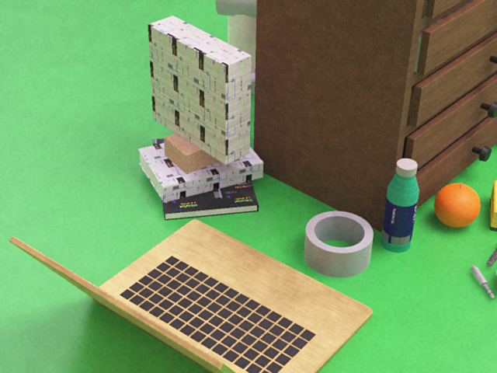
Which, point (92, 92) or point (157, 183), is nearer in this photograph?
point (157, 183)

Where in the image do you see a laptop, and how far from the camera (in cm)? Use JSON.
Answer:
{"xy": [226, 304], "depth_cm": 122.8}

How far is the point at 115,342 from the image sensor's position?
1181 mm

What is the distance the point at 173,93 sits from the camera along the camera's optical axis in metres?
1.420

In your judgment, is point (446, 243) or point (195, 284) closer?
point (195, 284)

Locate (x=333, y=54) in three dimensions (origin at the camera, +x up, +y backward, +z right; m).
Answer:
(0.196, -1.291, 0.126)

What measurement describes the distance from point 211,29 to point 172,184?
67.9 centimetres

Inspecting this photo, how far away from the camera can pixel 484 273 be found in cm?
130.9

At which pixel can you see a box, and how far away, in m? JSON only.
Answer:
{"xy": [200, 88], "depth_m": 1.356}

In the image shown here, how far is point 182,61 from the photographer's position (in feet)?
4.477

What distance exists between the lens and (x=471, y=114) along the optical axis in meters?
1.426

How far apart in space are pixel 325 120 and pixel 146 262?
1.162 ft

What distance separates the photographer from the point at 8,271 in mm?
1296

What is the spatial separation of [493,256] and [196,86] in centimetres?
52.6

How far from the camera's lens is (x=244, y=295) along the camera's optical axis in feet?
4.074

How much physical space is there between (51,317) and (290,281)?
0.343m

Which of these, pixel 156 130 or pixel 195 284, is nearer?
pixel 195 284

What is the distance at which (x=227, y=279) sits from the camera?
4.170 ft

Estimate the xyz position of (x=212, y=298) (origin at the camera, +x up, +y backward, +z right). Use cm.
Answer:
(-15.8, -123.7, -5.1)
